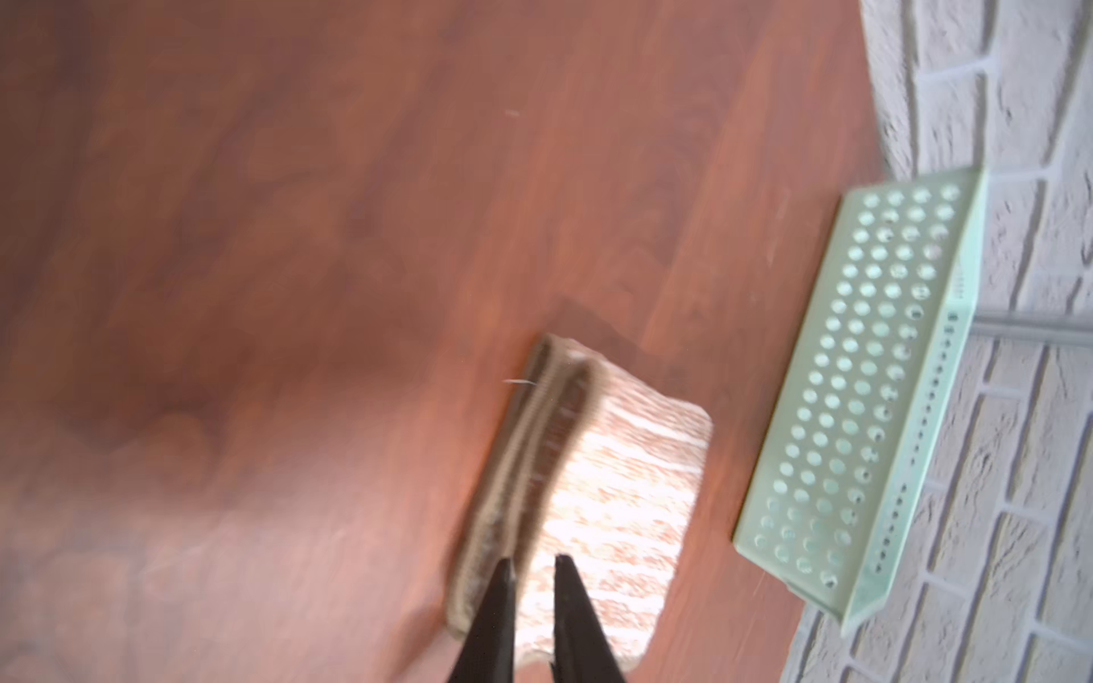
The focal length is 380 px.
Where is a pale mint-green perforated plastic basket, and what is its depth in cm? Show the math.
Pixel: (851, 435)
Edges: (801, 596), (936, 174)
Size in pixels = sqrt((936 - 801)^2 + (596 - 174)^2) = 443 px
Physical size ≈ 30.7 cm
Distance from the camera = focal length * physical size / size in pixels = 380 * 30.7 / 443 = 26.3 cm
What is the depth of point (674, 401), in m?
0.18
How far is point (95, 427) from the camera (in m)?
0.08
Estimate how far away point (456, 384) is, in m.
0.14
